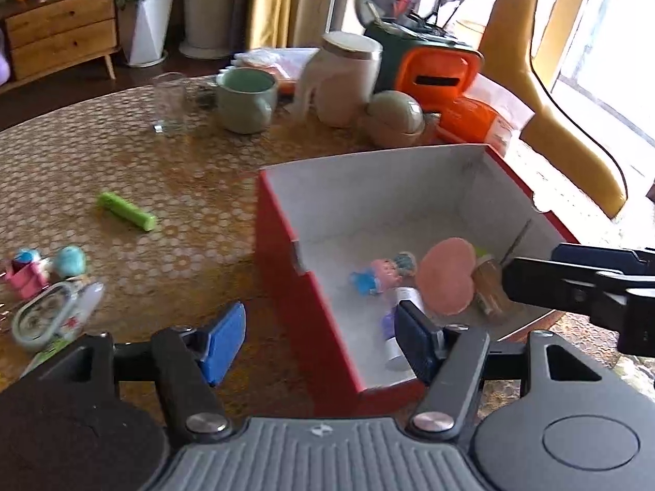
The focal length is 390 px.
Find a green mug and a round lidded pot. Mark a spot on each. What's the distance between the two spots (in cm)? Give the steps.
Green mug: at (245, 98), depth ≈ 49.0 cm
Round lidded pot: at (395, 117), depth ≈ 52.5 cm
Difference in the image plane ≈ 20.4 cm
Depth difference = 52.5 - 49.0 = 3.5 cm
Distance = √(difference in the image plane² + depth difference²) = √(20.4² + 3.5²) = 20.7 cm
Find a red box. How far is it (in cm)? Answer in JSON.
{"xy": [282, 280], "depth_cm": 31.3}
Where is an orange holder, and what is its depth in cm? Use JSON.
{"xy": [435, 76], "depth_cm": 60.3}
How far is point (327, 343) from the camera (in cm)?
23.7
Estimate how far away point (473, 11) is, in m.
2.484
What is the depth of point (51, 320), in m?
0.280
